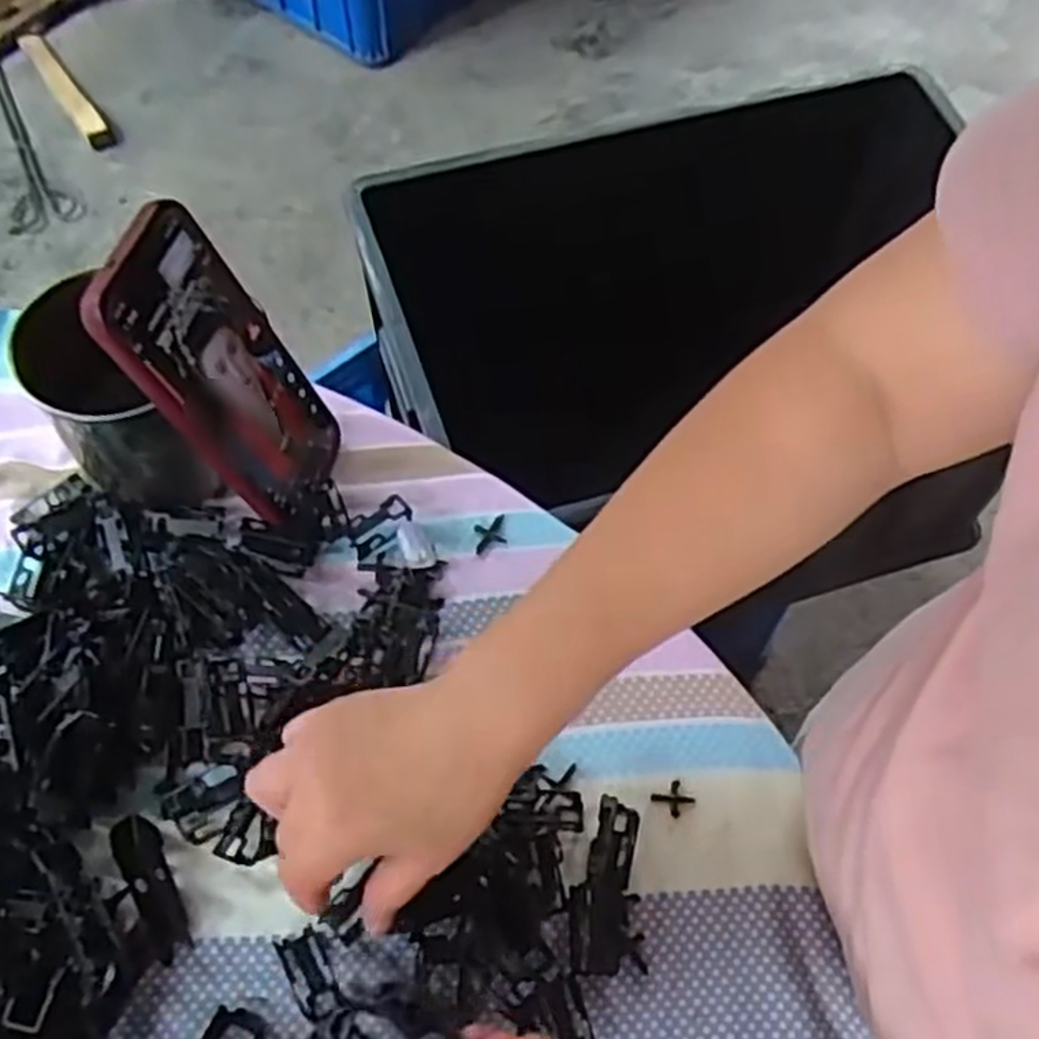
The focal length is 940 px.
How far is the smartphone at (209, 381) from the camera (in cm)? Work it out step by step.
Opposite edges: (117, 243), (326, 483)
Physical size across the view: about 15.6 cm
Size in pixels = sqrt((326 - 117)^2 + (483 - 243)^2) = 318 px
Depth = focal length * physical size / size in pixels = 940 * 15.6 / 318 = 46.1 cm
